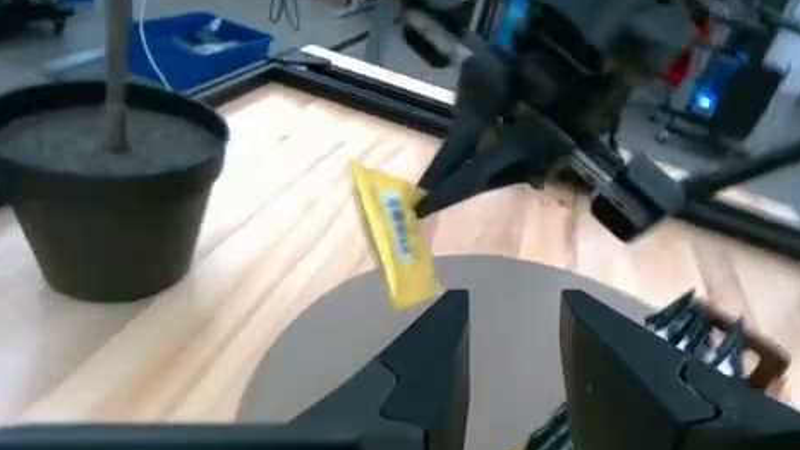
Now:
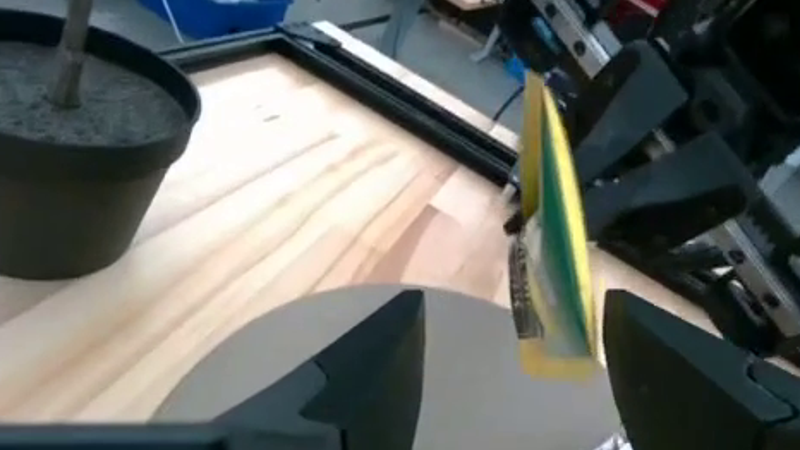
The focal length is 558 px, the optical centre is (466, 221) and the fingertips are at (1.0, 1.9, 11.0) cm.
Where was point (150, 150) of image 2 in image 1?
[195, 171]
